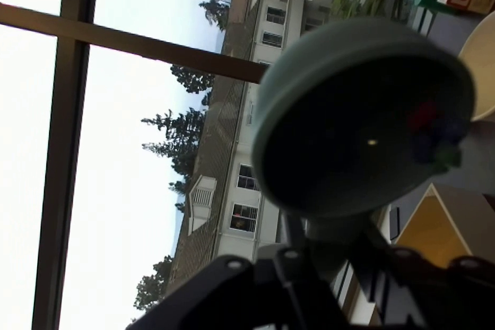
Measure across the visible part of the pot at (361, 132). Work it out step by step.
Actual size ≈ 5.8 cm
Edges: (255, 110), (467, 128)
Size in pixels = √((467 − 255)² + (128 − 110)²) = 213 px
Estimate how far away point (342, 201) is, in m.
0.128
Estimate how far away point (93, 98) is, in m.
0.949
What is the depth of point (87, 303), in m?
1.083
